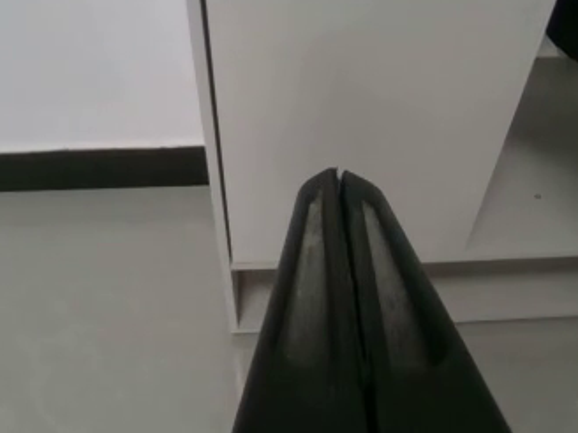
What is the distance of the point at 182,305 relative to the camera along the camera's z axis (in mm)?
714

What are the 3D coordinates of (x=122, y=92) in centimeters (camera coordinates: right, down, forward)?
(-20.9, -15.7, 72.9)

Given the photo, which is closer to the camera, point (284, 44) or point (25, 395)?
point (284, 44)

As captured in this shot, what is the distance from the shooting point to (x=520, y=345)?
2.245 ft

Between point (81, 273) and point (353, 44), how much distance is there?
1.641ft

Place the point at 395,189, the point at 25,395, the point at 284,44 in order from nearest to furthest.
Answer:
the point at 284,44
the point at 395,189
the point at 25,395

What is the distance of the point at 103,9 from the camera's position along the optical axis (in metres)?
0.650

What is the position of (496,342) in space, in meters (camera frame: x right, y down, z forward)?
(0.247, 0.149, 0.687)

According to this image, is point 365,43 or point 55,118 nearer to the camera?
point 365,43

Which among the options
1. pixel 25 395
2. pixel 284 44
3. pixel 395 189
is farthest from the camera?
pixel 25 395

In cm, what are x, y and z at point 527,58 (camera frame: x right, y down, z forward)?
(17.5, -11.6, 42.1)

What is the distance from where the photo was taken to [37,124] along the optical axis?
0.757 metres

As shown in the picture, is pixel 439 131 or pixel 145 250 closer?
pixel 439 131

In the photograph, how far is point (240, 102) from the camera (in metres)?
0.423

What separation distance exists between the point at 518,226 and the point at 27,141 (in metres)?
0.628

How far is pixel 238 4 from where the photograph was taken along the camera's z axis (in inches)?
14.39

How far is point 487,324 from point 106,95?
0.552 meters

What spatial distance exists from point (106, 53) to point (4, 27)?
0.114 m

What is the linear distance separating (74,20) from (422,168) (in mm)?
433

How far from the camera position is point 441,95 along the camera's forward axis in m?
0.438

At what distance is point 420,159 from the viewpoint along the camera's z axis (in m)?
0.486

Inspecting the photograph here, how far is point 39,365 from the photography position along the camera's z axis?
0.660 m

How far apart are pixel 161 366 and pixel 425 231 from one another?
0.334m
